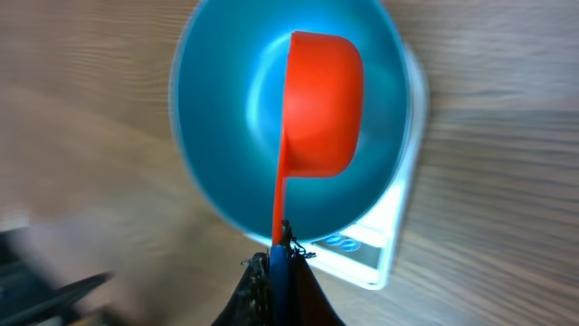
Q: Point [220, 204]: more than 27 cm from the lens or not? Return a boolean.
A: false
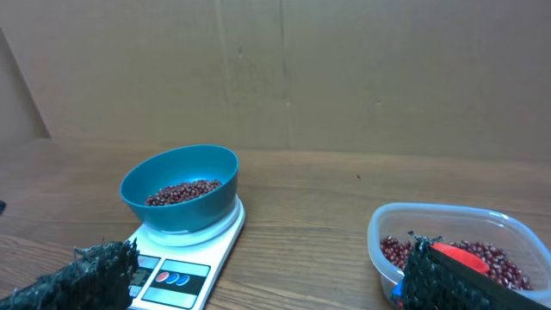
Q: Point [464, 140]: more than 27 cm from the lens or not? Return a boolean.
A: true
